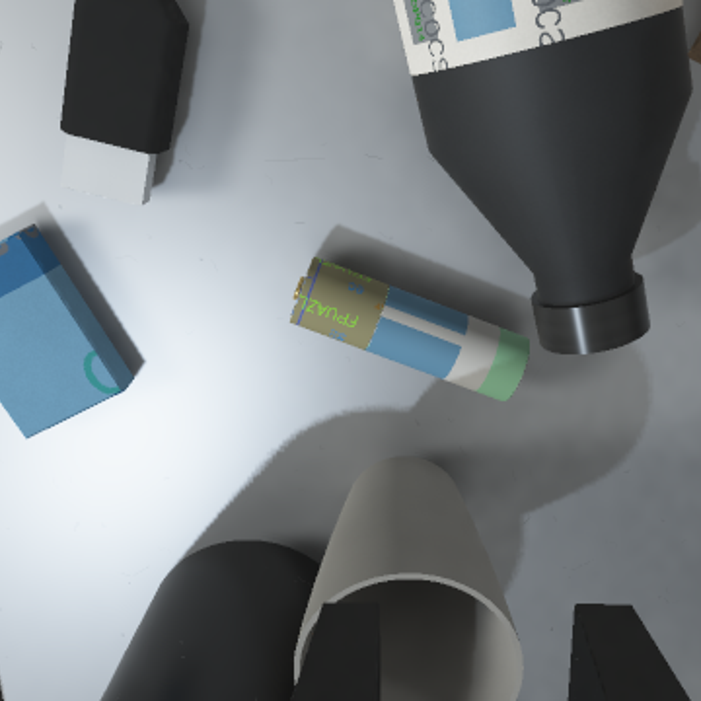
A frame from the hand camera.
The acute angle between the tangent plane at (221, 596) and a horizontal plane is 88 degrees.
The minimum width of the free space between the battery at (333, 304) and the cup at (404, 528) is 1.2 inches.
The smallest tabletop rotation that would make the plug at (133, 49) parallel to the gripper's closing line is 76 degrees.
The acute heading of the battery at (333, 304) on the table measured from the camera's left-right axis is 21 degrees.
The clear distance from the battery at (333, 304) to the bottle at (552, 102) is 0.4 inches.
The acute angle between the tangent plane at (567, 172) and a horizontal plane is 29 degrees.
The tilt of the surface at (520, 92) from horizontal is 20 degrees.
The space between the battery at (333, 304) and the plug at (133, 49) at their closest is 1.9 inches.
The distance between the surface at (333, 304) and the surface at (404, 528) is 2.6 inches.
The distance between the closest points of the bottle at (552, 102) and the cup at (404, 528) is 2.1 inches.
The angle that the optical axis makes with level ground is 70 degrees.
